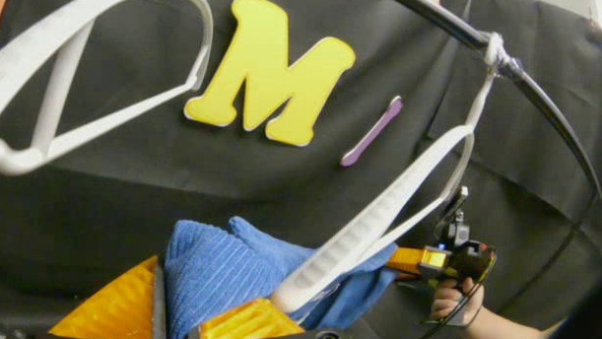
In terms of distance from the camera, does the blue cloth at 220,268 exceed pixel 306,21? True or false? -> False.
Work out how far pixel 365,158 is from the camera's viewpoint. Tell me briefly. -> Depth: 92.8 centimetres.
